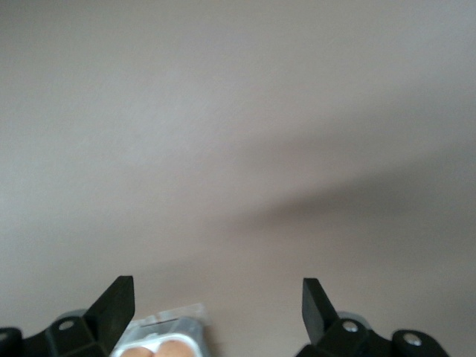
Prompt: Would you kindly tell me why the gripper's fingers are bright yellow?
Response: The gripper's fingers are actually black, not bright yellow.

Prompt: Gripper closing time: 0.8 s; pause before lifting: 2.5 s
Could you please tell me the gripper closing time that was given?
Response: The gripper closing time given is 0.8 s.

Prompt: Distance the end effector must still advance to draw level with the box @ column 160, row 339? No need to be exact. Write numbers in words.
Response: fourteen centimetres

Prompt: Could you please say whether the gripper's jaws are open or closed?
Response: The gripper's jaws are open, with a gap between them.

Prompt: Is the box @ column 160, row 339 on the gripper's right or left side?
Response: left

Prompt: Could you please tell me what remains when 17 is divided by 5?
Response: The remainder is 2 when 17 is divided by 5.

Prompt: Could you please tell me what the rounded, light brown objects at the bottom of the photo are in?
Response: A pale carton-like container

